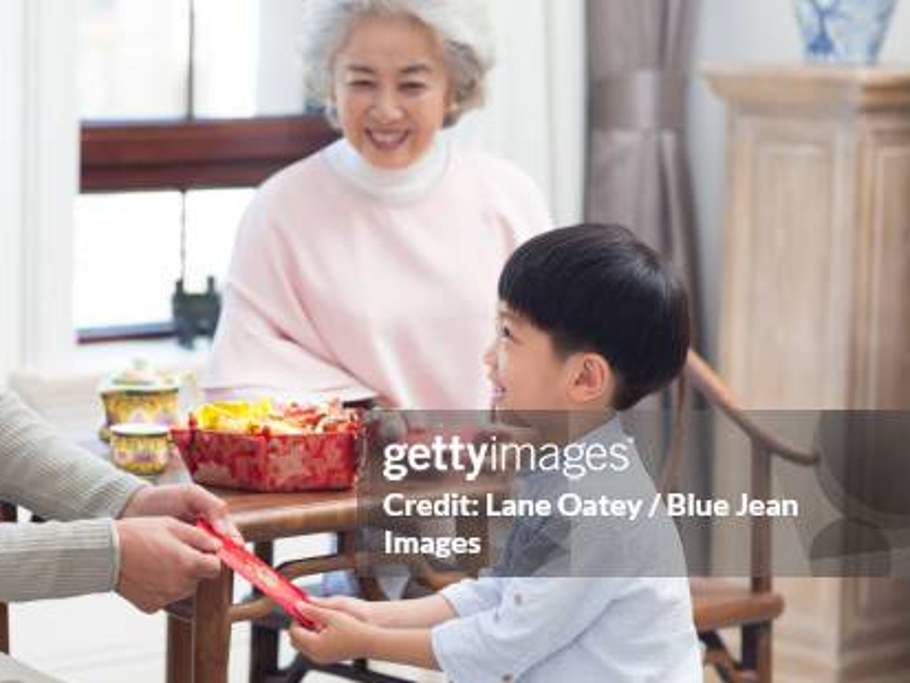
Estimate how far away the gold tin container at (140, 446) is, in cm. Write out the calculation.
Edges: (108, 447), (172, 447)
True span ≈ 8.4 cm
Span in pixels = 172 - 108 = 64 px
Focal length ≈ 3240 px
Depth = focal length * true span / span in pixels = 3240 * 8.4 / 64 = 425.2 cm
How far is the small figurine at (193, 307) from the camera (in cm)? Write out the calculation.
Edges: (182, 278), (182, 346)
True span ≈ 13.8 cm
Span in pixels = 346 - 278 = 68 px
Depth = focal length * true span / span in pixels = 3240 * 13.8 / 68 = 657.5 cm
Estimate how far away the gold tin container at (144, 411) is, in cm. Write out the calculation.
Edges: (102, 411), (178, 411)
True span ≈ 10.3 cm
Span in pixels = 178 - 102 = 76 px
Depth = focal length * true span / span in pixels = 3240 * 10.3 / 76 = 439.1 cm
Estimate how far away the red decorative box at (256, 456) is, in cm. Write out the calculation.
Edges: (180, 456), (359, 458)
True span ≈ 22.7 cm
Span in pixels = sqrt((359 - 180)^2 + (458 - 456)^2) = 179 px
Depth = focal length * true span / span in pixels = 3240 * 22.7 / 179 = 410.9 cm
